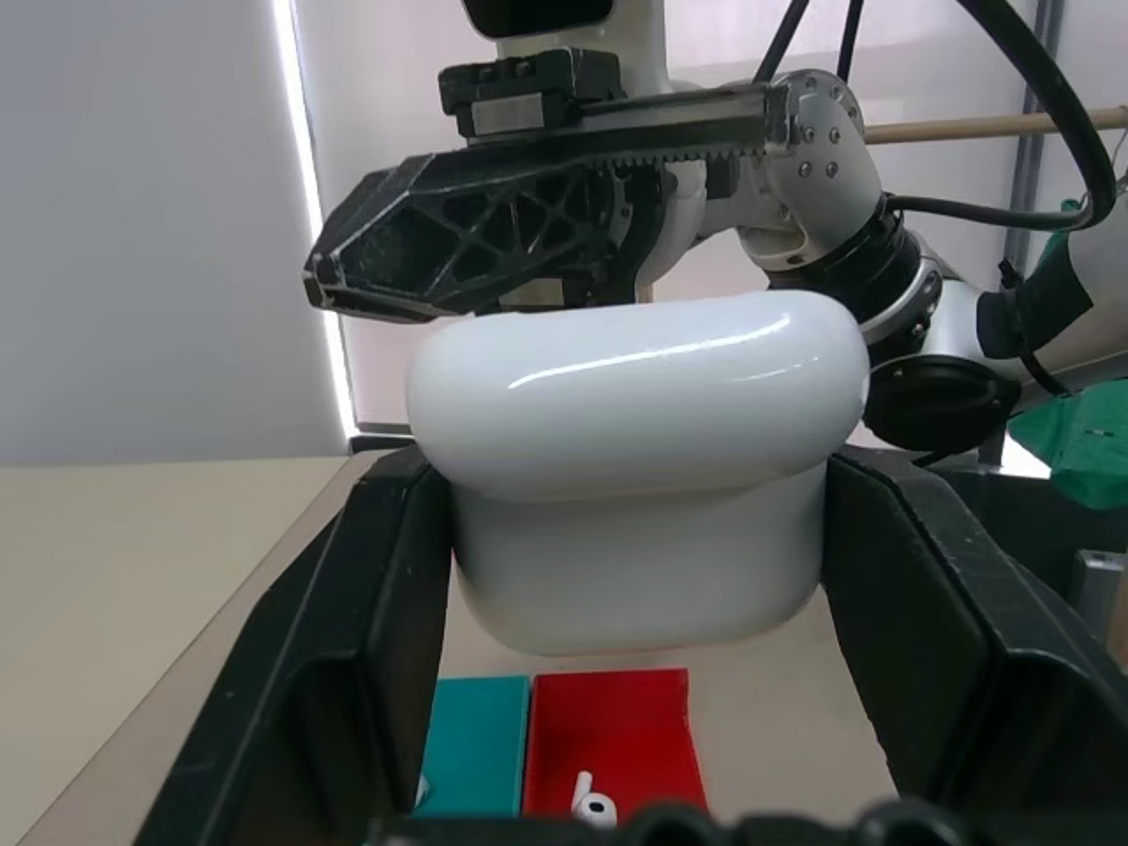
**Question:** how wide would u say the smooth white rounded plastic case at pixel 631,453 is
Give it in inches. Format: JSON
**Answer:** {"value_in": 1.8}

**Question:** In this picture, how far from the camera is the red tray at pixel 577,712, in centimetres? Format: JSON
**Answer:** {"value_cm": 31.9}

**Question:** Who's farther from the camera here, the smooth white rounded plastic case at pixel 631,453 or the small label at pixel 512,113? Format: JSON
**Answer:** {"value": "small label"}

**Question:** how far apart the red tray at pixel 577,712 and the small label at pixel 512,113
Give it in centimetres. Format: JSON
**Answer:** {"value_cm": 26.8}

